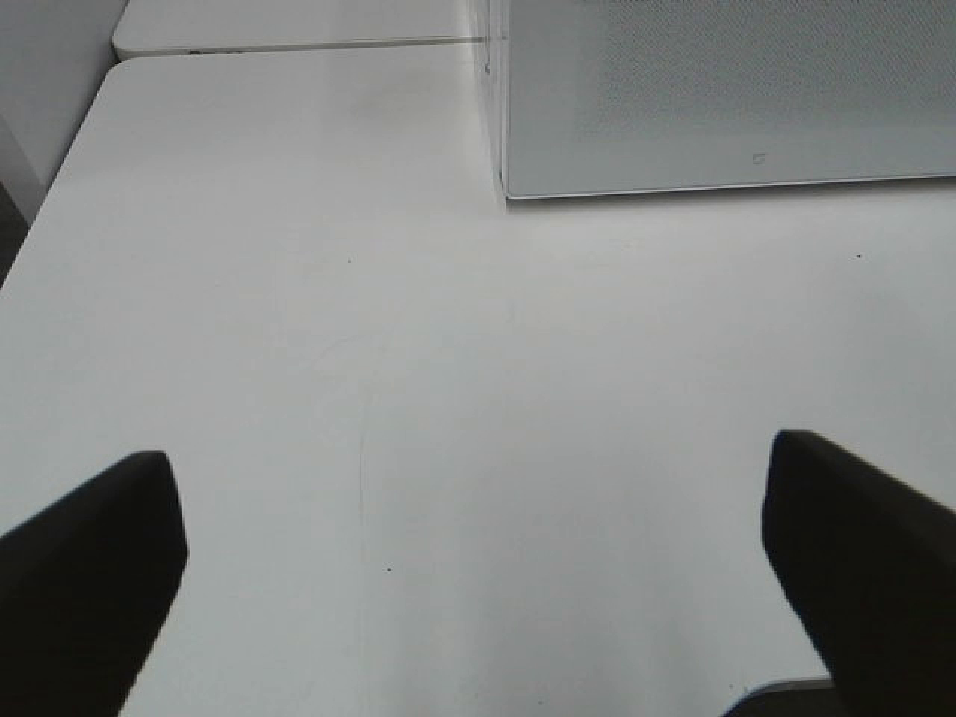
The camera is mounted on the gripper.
Robot, how far are your fingertips from the microwave at [616, 96]? 40.8 centimetres
